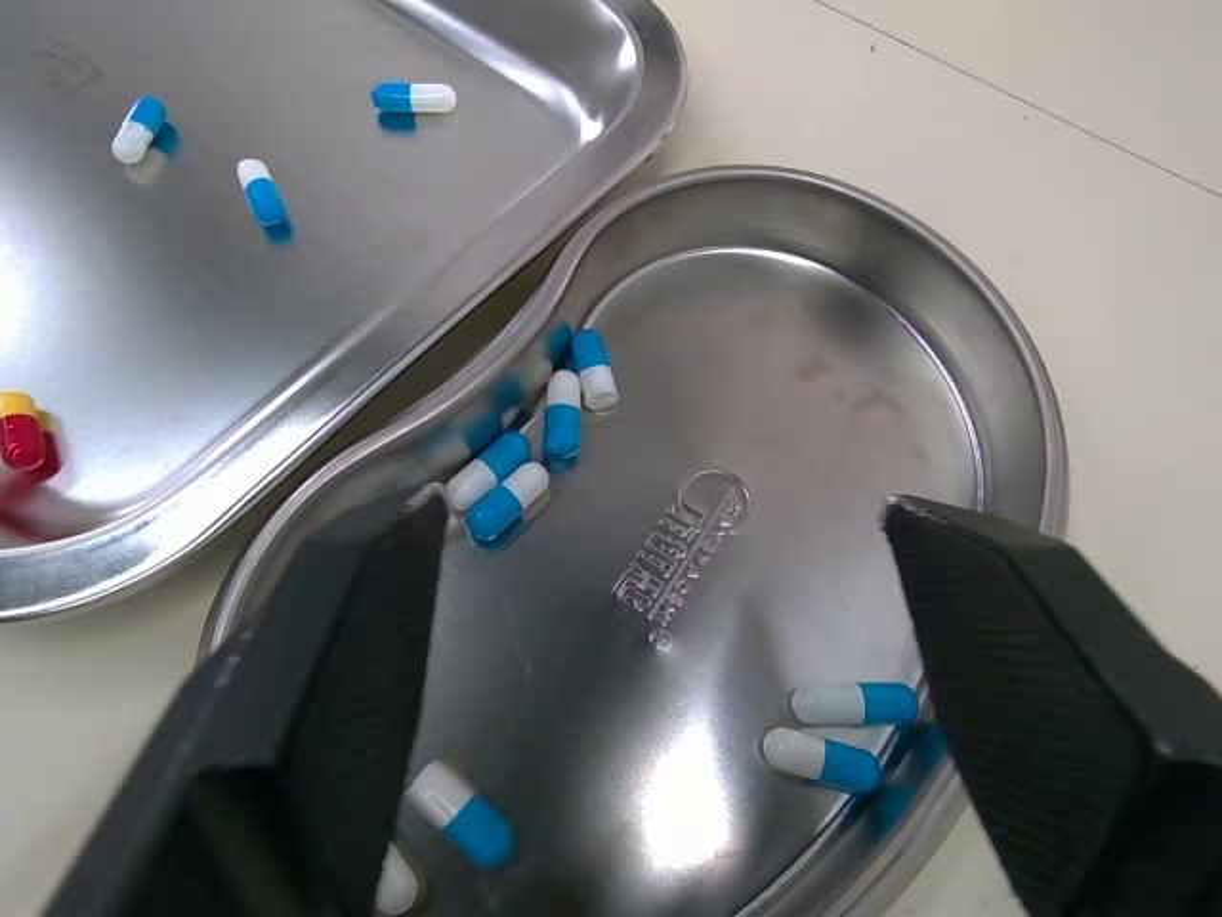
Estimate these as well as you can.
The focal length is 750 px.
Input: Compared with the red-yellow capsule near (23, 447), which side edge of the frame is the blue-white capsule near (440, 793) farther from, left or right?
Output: left
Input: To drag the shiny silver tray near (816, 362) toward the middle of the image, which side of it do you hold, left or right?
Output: left
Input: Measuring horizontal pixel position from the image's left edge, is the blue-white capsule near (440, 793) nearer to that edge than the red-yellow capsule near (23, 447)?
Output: no
